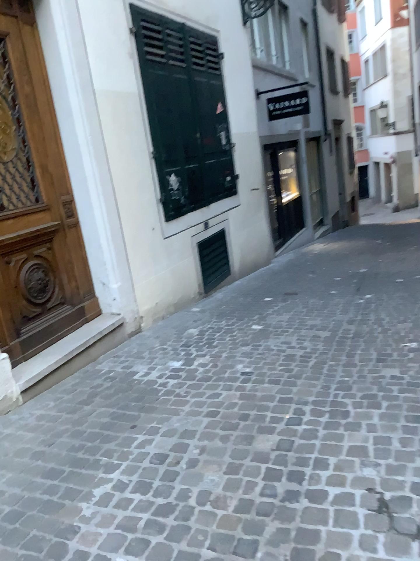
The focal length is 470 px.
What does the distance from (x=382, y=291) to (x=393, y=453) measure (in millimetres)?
3057

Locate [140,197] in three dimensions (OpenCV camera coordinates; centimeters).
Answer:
(-63, -70, 426)

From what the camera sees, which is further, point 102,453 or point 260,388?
point 260,388

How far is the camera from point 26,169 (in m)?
3.36

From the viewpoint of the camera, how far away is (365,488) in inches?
71.4

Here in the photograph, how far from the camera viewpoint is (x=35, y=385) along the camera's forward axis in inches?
125

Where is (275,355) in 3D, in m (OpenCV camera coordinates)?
(0.48, 0.58, 3.34)

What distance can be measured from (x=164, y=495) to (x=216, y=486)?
0.72 ft

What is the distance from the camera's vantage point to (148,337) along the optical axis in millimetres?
3990

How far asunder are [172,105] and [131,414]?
129 inches

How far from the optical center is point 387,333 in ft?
11.7

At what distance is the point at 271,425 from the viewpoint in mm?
2383

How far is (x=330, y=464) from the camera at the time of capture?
6.54 ft

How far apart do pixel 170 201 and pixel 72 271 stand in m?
1.40

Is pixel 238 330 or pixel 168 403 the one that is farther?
pixel 238 330

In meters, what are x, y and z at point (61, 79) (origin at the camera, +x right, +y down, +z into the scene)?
(-1.13, -1.49, 3.56)

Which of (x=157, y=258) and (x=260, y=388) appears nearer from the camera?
(x=260, y=388)

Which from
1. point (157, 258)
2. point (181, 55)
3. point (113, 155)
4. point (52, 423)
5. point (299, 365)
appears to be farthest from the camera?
point (181, 55)

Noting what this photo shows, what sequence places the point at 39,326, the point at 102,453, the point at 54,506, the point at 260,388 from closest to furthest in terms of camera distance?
the point at 54,506, the point at 102,453, the point at 260,388, the point at 39,326

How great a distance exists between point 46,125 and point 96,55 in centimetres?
76

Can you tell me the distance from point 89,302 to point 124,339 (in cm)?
43

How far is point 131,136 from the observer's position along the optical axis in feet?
13.5

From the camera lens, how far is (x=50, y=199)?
3.56 m
